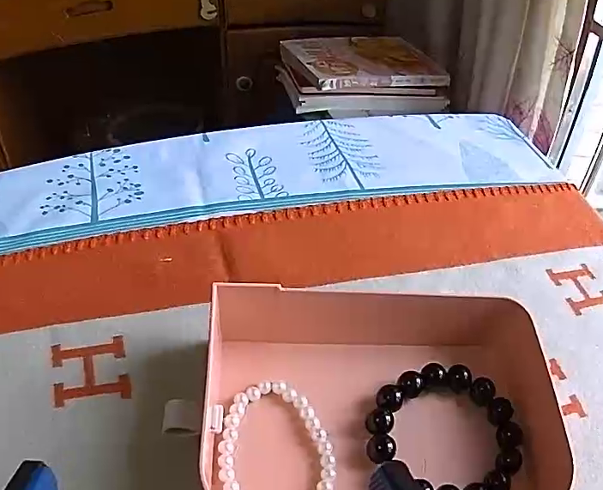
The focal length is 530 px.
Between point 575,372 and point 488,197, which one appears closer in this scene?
point 575,372

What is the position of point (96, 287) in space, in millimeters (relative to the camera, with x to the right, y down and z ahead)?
(-133, 26, 324)

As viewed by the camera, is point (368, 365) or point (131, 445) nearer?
point (131, 445)

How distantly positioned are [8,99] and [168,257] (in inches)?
36.13

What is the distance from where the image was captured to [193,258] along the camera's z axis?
13.72 inches

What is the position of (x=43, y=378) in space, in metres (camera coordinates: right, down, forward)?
(-0.149, 0.075, 0.271)

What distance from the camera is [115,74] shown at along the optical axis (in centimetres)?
124.7

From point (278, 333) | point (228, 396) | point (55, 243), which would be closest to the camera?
point (228, 396)

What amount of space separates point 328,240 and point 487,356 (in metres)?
0.135

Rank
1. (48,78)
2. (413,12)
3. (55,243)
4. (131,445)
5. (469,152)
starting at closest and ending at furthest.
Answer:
(131,445) < (55,243) < (469,152) < (413,12) < (48,78)

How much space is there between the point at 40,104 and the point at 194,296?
1.089 m

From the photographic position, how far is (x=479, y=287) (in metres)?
0.350

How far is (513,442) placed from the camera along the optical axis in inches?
9.99

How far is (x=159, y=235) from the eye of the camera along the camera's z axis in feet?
1.188

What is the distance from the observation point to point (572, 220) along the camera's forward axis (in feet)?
1.373

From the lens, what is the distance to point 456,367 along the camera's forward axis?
0.283 metres

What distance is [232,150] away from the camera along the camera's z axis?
0.450 metres

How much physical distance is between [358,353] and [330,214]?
0.405 ft

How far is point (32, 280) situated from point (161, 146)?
17.8 centimetres

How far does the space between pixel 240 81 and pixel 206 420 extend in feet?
3.114

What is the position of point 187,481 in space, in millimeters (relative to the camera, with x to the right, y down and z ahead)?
(-54, 117, 237)

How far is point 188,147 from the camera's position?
450mm

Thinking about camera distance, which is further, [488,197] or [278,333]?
[488,197]
